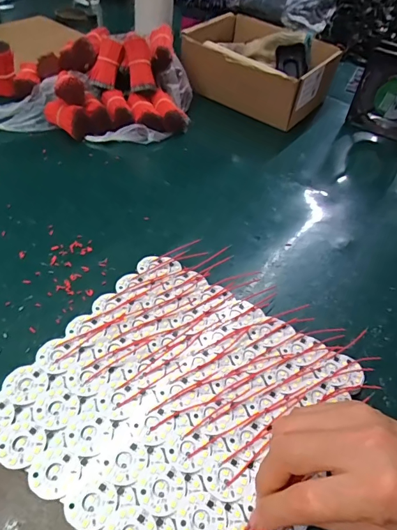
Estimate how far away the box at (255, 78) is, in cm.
68.5
